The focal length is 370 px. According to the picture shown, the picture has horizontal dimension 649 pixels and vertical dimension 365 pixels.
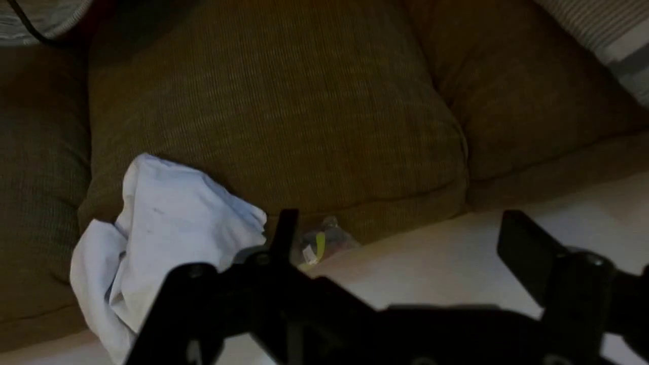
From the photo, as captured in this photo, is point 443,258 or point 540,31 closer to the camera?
point 540,31

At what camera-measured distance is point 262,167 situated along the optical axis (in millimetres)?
468

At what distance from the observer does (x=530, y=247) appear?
13.6 centimetres

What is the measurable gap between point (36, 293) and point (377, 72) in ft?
1.767

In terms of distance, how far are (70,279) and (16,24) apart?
29.9 centimetres

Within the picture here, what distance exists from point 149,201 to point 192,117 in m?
0.124

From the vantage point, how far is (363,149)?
1.570ft

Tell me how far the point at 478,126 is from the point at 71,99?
0.606m

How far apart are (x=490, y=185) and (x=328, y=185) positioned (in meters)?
0.253

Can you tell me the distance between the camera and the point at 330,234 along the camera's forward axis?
1.611 ft

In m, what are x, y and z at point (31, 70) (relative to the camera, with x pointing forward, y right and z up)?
(0.561, -0.445, 0.172)

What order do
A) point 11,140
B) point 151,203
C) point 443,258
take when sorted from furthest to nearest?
point 443,258, point 11,140, point 151,203

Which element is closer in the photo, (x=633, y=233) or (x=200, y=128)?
(x=200, y=128)

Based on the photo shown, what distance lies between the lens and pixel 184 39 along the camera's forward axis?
512 mm

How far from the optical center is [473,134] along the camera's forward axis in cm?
52.6

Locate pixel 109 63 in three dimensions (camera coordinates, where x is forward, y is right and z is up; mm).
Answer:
(563, -328, 183)

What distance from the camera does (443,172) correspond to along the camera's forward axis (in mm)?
503

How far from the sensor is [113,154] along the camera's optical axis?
491mm

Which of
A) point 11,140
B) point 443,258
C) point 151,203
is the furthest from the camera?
point 443,258

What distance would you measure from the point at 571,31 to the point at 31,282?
0.777 m

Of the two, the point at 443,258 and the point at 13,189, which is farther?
the point at 443,258

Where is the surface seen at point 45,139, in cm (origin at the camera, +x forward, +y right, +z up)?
(52.8, -39.9, 6.3)

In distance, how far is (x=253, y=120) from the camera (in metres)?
0.468
